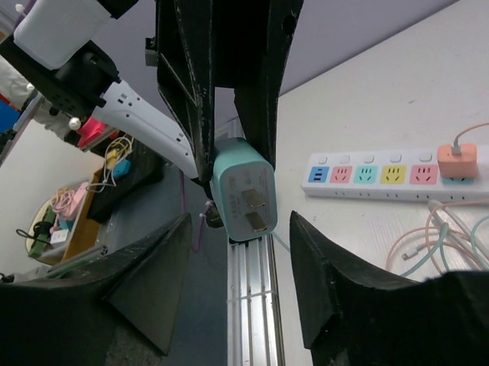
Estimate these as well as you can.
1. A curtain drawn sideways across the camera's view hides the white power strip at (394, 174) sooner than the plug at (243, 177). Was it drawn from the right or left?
Right.
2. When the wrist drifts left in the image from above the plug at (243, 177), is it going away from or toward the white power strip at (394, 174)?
Away from.
